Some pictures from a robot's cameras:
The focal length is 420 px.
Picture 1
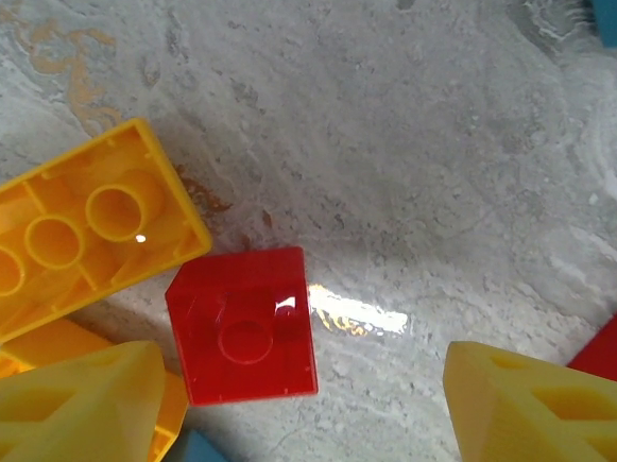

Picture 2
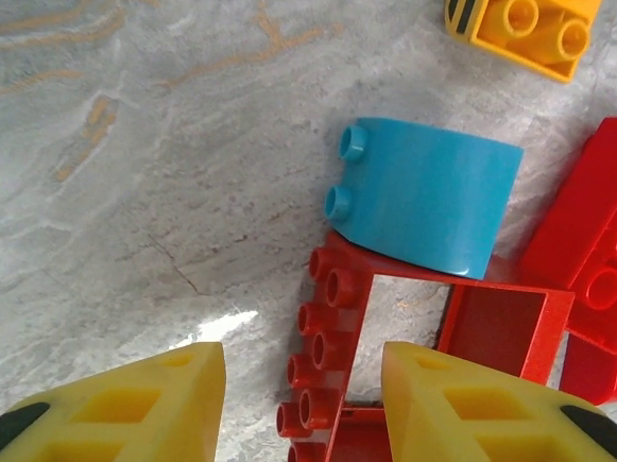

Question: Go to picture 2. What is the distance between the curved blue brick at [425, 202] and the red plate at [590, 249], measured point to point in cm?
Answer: 5.7 cm

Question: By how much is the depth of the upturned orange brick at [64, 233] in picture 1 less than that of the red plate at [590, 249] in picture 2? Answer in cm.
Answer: 2.1 cm

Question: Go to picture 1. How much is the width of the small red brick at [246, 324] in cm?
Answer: 3.1 cm

